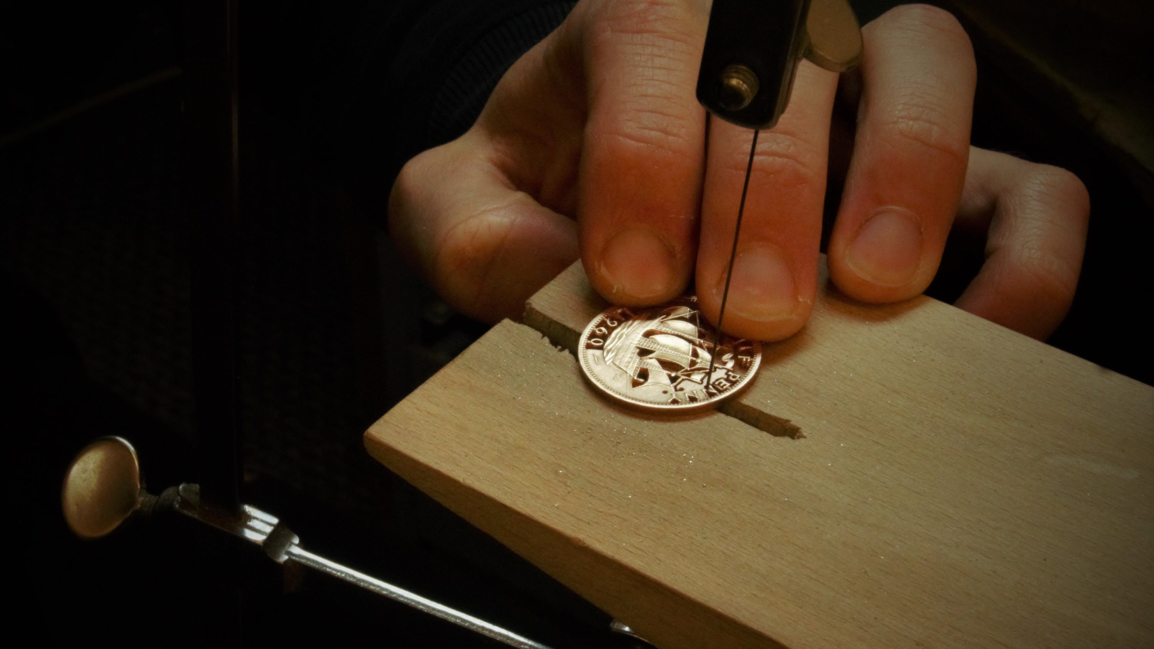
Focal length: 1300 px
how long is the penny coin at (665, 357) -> The physical length of the penny coin at (665, 357) comes to roughly 2.5 centimetres.
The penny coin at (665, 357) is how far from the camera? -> The camera depth at the penny coin at (665, 357) is 18.4 centimetres.
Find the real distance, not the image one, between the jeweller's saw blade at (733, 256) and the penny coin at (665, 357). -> The 3D distance between the jeweller's saw blade at (733, 256) and the penny coin at (665, 357) comes to 1.8 centimetres.
